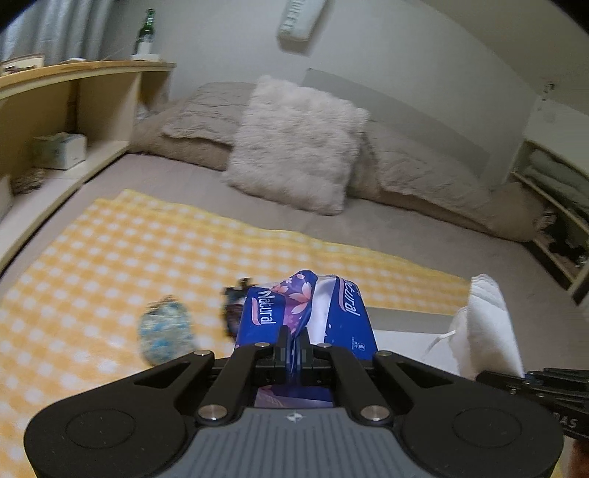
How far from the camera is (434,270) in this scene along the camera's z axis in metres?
0.691

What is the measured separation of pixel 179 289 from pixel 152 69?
0.818 metres

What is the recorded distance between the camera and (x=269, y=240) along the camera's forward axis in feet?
1.919

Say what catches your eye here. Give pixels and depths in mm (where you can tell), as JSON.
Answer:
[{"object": "green bottle", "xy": [145, 31]}, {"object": "fluffy cushion", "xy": [294, 143], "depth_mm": 689}, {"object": "blue-white knitted pouch", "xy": [165, 331], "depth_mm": 296}, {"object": "yellow checked blanket", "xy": [110, 257], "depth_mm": 389}]

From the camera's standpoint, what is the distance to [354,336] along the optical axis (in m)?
0.151

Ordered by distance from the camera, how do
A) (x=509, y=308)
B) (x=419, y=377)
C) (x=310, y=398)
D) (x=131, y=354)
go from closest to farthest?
(x=419, y=377) → (x=310, y=398) → (x=131, y=354) → (x=509, y=308)

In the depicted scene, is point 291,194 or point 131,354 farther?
point 291,194

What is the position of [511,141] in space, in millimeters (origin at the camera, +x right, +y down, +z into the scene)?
(1351, -792, 1159)

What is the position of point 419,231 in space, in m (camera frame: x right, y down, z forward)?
(0.437, -0.129, 0.879)

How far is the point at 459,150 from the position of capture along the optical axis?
1.214 m

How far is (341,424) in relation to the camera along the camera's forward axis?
0.054 meters

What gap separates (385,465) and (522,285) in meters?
1.185

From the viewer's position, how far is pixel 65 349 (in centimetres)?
24.0

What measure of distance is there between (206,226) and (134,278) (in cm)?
21.4

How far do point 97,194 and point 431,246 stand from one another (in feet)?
3.127

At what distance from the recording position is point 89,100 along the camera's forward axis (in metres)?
0.593

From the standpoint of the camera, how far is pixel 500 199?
1.173 meters

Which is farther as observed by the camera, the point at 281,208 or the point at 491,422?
the point at 281,208
